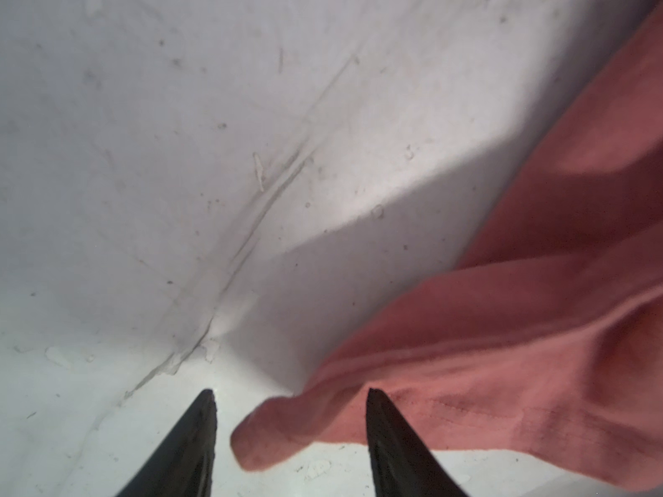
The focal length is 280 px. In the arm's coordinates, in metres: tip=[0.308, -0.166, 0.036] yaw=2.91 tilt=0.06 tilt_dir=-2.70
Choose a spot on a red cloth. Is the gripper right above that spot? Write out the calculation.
Red cloth: at (547, 389)
Where the gripper would land: (294, 362)
Gap right in the picture ≈ 0.109 m
Gap up in the picture ≈ -0.017 m
Picture right, in the arm's axes = (cos(yaw), sin(yaw)) = (cos(2.91), sin(2.91)) = (-0.973, 0.230)
Picture up, in the arm's axes = (-sin(yaw), cos(yaw)) = (-0.230, -0.973)
Move = gap right × picture right + gap up × picture up = 0.109 × (-0.973, 0.230) + (-0.017) × (-0.230, -0.973) = (-0.102, 0.042) m
New position = tip + move = (0.308, -0.166) + (-0.102, 0.042) = (0.206, -0.124) m
Distance to move = √((-0.102)² + 0.042²) = 0.110 m
Lined up (within 0.02 m)? 0.110 ≥ 0.02, so no
